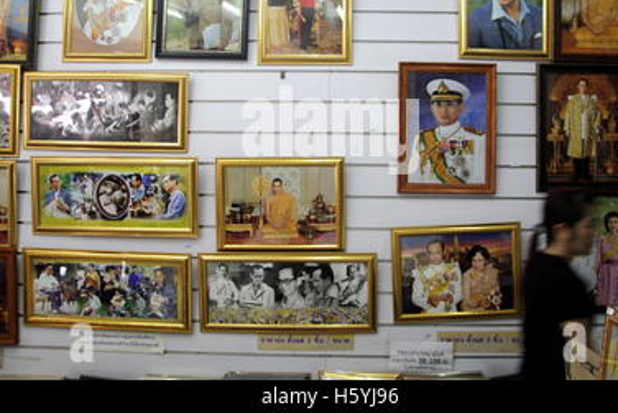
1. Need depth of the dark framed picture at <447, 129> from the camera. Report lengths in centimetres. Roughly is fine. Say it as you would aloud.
Two hundred six centimetres
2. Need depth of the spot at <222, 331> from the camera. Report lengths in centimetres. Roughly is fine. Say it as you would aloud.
Two hundred ten centimetres
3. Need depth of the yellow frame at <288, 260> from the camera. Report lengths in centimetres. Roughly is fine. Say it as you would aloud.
Two hundred seven centimetres
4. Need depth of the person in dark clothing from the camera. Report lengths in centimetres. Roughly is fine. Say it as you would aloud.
One hundred sixty-six centimetres
